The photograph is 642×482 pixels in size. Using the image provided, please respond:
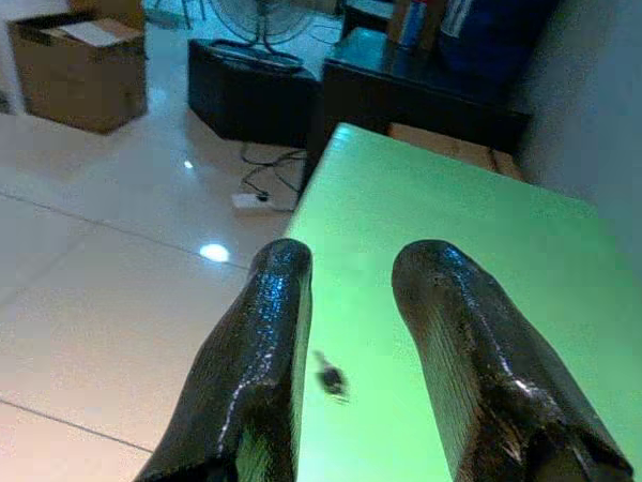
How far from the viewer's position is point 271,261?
87 mm

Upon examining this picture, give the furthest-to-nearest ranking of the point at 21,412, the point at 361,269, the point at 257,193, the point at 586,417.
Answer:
the point at 257,193
the point at 21,412
the point at 361,269
the point at 586,417

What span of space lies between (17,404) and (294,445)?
3.093ft

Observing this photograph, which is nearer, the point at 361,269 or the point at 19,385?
the point at 361,269

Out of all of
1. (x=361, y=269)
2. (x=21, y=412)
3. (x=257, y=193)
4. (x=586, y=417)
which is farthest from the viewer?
(x=257, y=193)

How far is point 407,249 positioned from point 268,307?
0.142 feet

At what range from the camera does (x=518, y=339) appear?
0.065 meters

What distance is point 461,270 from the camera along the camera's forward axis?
8.0 centimetres

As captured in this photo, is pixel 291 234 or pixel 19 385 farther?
pixel 19 385

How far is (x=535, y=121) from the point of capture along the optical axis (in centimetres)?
98.4

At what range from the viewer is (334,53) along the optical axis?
105.1 cm

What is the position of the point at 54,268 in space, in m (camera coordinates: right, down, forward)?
(-0.629, 0.064, 1.017)

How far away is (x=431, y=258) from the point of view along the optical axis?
8.7cm

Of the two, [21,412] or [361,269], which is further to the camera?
[21,412]

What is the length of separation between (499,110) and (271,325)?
105.4 centimetres

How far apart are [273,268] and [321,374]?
0.944ft

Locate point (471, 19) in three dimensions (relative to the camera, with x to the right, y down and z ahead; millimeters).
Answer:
(384, -565, 1084)

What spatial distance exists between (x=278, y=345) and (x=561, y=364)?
4.2cm

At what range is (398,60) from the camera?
3.691 feet

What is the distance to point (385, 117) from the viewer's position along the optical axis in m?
1.047

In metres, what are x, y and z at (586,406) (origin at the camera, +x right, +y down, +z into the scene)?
(0.037, 0.023, 0.060)

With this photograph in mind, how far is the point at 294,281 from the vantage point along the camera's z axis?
8.1cm

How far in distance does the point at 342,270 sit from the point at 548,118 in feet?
2.388
